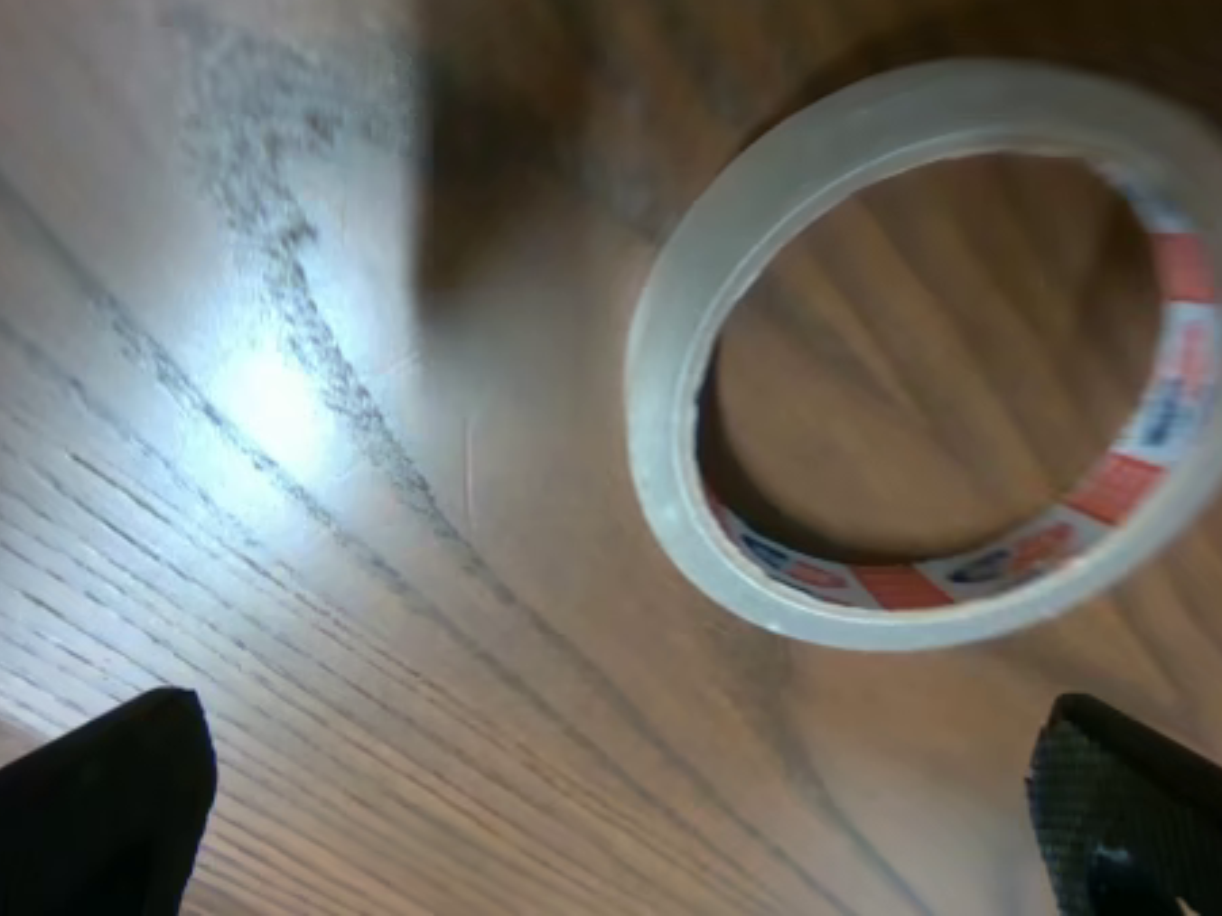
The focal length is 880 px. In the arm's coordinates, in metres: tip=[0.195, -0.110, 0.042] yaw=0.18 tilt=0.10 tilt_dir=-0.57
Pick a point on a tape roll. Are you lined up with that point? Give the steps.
Tape roll: at (941, 112)
Where the gripper would land: (583, 467)
Offset right in the picture ≈ 0.043 m
Offset up in the picture ≈ 0.057 m
Picture right, in the arm's axes = (cos(yaw), sin(yaw)) = (cos(0.18), sin(0.18)) = (0.984, 0.179)
Picture up, in the arm's axes = (-sin(yaw), cos(yaw)) = (-0.179, 0.984)
Move = offset right × picture right + offset up × picture up = 0.043 × (0.984, 0.179) + 0.057 × (-0.179, 0.984) = (0.032, 0.064) m
New position = tip + move = (0.195, -0.110) + (0.032, 0.064) = (0.227, -0.046) m
Distance to move = √(0.032² + 0.064²) = 0.072 m
Lined up (within 0.02 m)? 0.072 ≥ 0.02, so no
